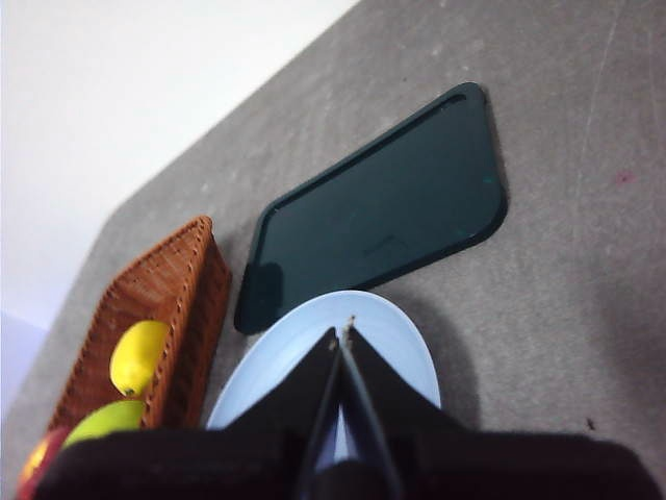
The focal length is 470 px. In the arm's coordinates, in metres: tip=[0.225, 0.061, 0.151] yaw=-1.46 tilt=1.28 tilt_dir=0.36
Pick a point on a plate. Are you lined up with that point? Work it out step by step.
Plate: pixel (390, 333)
Going straight down, the gripper lands: below the picture
Error right in the picture ≈ -0.056 m
Error up in the picture ≈ 0.104 m
Picture right, in the arm's axes = (cos(yaw), sin(yaw)) = (cos(-1.46), sin(-1.46)) = (0.111, -0.994)
Picture up, in the arm's axes = (-sin(yaw), cos(yaw)) = (0.994, 0.111)
Move = error right × picture right + error up × picture up = -0.056 × (0.111, -0.994) + 0.104 × (0.994, 0.111) = (0.097, 0.067) m
Goal = tip + move = (0.225, 0.061) + (0.097, 0.067) = (0.322, 0.128) m
Length of the move = √(0.097² + 0.067²) = 0.118 m
Lined up (within 0.02 m)? 0.118 ≥ 0.02, so no
